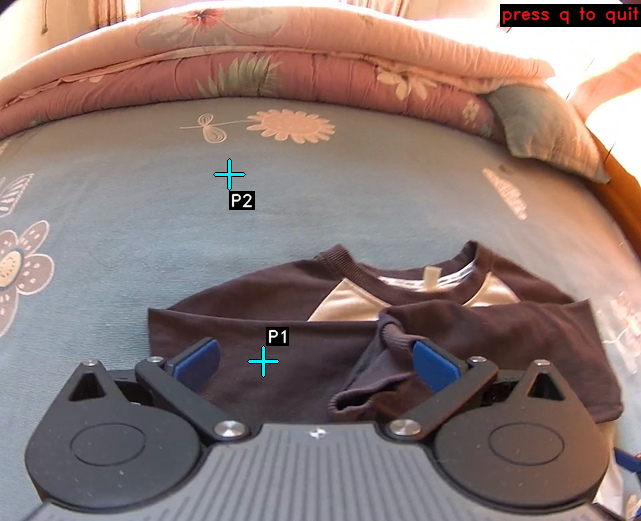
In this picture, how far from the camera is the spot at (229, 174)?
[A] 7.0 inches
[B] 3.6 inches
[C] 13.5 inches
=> C
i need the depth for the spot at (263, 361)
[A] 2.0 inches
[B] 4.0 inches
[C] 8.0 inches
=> C
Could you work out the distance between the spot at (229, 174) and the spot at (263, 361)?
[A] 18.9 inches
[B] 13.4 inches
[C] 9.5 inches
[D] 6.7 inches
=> C
